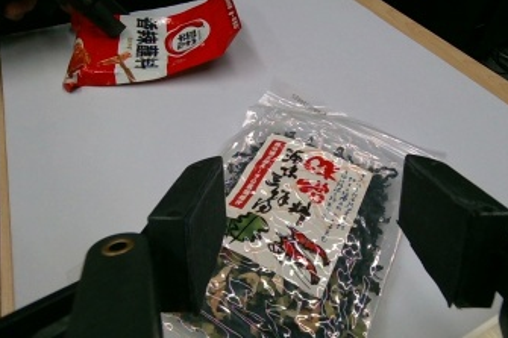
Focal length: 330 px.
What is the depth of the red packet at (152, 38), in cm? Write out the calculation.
Real span ≈ 20.1 cm
Edge pixels: (71, 57), (238, 19)
Apparent span = √((238 − 71)² + (57 − 19)²) = 171 px
Distance = focal length × real span / apparent span = 330 × 20.1 / 171 = 38.8 cm
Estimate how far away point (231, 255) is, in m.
0.223
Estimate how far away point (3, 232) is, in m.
0.260
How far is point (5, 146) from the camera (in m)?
0.320
